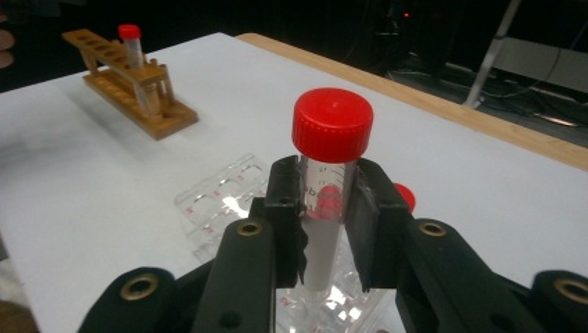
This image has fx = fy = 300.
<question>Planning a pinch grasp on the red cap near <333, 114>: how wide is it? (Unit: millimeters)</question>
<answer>About 18 mm, judging by the image.</answer>
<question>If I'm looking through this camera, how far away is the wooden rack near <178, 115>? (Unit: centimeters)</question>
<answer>Roughly 41.8 cm.</answer>
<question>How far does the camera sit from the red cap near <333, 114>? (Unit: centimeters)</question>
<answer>Roughly 7.0 cm from the viewpoint.</answer>
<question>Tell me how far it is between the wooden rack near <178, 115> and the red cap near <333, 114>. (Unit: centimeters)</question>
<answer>roughly 39.2 cm</answer>
